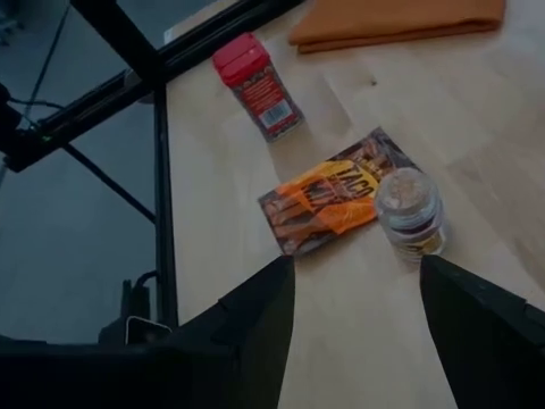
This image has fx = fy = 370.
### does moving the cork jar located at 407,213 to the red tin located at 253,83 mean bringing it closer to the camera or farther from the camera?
farther

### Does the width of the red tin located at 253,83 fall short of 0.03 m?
no

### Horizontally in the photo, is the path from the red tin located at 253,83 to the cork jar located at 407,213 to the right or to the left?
right

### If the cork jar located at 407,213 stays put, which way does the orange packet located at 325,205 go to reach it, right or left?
right

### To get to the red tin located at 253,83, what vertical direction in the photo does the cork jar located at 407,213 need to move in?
up

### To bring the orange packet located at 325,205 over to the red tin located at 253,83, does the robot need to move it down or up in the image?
up

